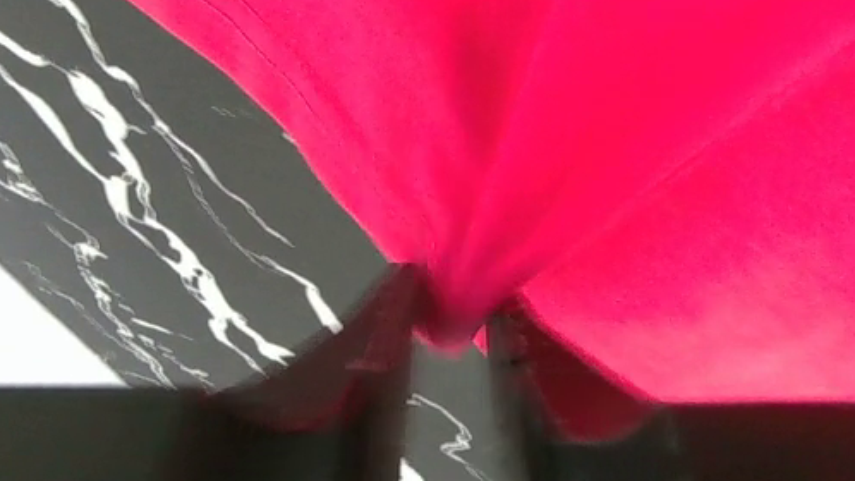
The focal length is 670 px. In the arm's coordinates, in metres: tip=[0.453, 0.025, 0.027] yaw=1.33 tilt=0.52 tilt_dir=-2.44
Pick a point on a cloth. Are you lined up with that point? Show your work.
Cloth: at (593, 40)
Going straight down, the gripper lands at: (448, 287)
Error right in the picture ≈ 0.023 m
Error up in the picture ≈ 0.057 m
Picture right, in the arm's axes = (cos(yaw), sin(yaw)) = (cos(1.33), sin(1.33)) = (0.238, 0.971)
Picture up, in the arm's axes = (-sin(yaw), cos(yaw)) = (-0.971, 0.238)
Move = error right * picture right + error up * picture up = 0.023 * (0.238, 0.971) + 0.057 * (-0.971, 0.238) = (-0.050, 0.036) m
Target = tip + move = (0.453, 0.025) + (-0.050, 0.036) = (0.403, 0.061) m
Length of the move = sqrt((-0.050)^2 + 0.036^2) = 0.062 m
Lined up (within 0.02 m)? 0.062 >= 0.02, so no
